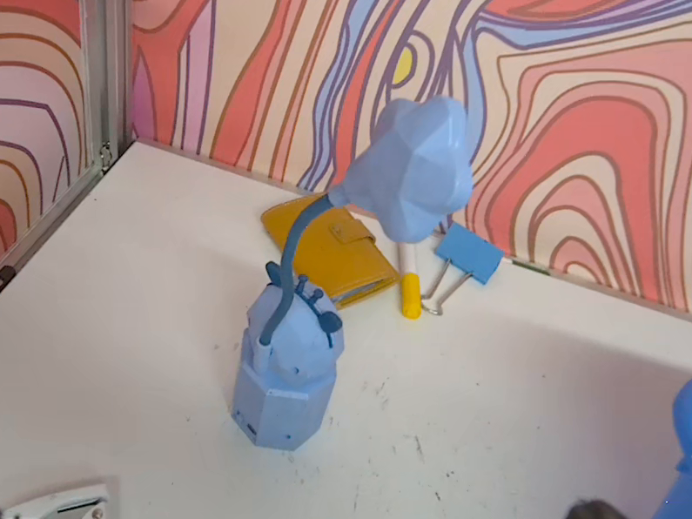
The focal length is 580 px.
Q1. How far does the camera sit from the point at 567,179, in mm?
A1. I'd say 543 mm.

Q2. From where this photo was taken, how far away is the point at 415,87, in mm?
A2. Its depth is about 512 mm.

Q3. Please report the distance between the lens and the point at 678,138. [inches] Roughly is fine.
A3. It's roughly 20 in from the lens.

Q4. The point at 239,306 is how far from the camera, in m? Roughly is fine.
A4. I'd estimate 0.44 m.

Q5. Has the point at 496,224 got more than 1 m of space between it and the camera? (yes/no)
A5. no

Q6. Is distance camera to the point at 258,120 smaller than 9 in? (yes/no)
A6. no

